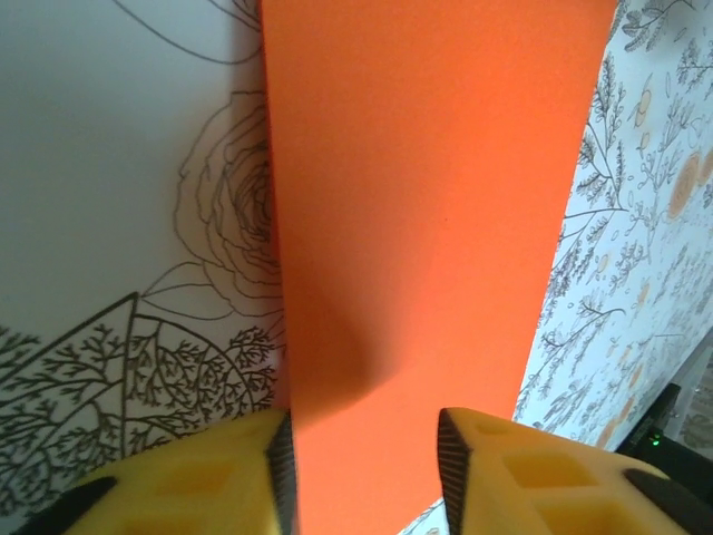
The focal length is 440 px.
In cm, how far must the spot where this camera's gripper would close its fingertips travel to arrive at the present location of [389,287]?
3.1

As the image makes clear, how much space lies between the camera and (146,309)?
0.067m

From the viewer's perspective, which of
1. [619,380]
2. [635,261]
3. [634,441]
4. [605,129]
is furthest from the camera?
[634,441]

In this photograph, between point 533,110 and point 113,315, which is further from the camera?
point 533,110

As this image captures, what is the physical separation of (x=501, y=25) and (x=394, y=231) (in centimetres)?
5.1

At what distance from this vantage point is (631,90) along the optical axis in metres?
0.156

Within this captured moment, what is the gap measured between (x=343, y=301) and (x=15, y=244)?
0.056 m

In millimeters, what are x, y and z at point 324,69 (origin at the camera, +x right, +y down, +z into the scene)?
(-6, -33, 71)

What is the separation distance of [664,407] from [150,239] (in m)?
0.538

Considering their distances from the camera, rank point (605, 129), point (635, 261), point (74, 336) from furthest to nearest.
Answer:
1. point (635, 261)
2. point (605, 129)
3. point (74, 336)

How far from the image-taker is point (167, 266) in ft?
0.222

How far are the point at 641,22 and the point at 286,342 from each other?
0.156 m

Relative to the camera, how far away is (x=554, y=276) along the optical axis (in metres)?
0.166

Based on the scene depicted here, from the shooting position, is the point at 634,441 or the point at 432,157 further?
the point at 634,441

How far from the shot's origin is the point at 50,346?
0.060 metres

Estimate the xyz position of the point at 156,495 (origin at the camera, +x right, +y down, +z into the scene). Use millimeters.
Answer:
(-29, 32, 60)

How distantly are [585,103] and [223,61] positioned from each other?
11.4 centimetres

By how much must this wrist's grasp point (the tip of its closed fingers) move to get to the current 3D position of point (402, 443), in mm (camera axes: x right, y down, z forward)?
(11, 18, 35)

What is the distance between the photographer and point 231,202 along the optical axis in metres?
0.071

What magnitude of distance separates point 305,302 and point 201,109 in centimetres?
3.9

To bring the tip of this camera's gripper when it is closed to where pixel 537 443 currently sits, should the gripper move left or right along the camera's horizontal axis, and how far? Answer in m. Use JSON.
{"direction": "right", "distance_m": 0.028}

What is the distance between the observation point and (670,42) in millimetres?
164

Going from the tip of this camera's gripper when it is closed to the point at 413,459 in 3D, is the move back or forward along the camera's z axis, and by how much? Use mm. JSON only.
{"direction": "forward", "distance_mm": 44}

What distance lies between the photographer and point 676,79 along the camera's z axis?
182 millimetres

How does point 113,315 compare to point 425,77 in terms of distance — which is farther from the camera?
point 425,77

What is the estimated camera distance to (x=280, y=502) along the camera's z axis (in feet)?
0.264

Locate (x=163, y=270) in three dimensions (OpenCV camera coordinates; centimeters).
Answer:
(-3.1, 0.0, 6.7)
